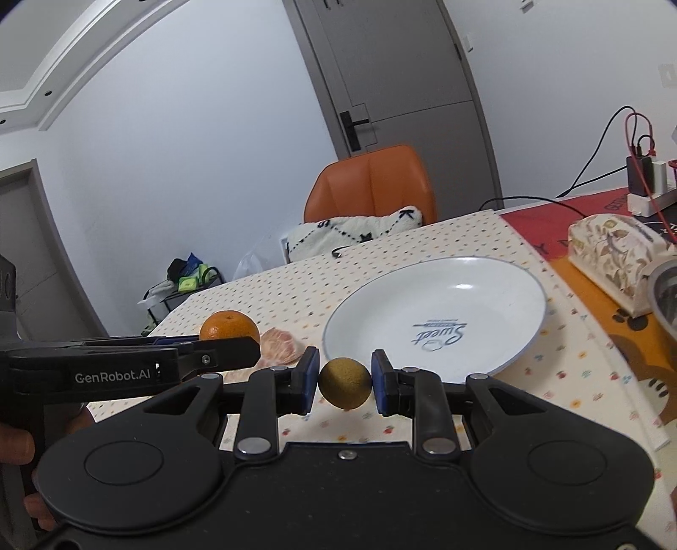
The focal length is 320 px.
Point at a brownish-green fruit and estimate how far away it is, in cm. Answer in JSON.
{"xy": [344, 383], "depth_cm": 12.1}
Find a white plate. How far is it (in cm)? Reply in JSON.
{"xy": [455, 317], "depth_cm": 30.7}
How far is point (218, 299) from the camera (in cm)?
62.0
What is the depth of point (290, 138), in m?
1.688
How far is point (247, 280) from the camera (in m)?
0.670
